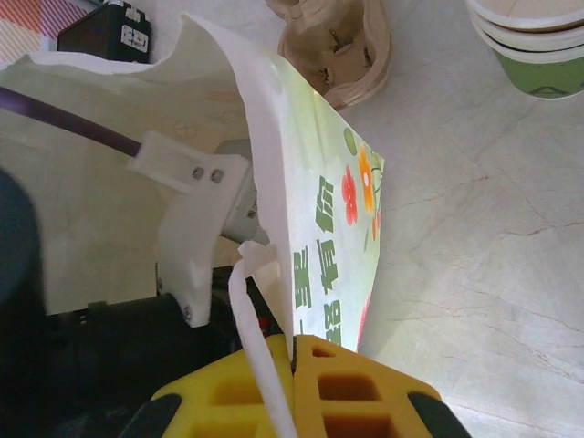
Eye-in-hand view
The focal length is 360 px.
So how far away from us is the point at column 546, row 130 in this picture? 0.263 m.
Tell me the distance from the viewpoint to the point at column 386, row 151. 0.335 m.
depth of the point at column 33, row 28 0.646 m.
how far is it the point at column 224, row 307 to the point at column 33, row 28 0.767 m.
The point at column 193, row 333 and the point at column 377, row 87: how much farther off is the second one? 0.154 m.
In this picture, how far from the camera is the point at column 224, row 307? 0.145 m.
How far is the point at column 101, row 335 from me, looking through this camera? 0.127 m.
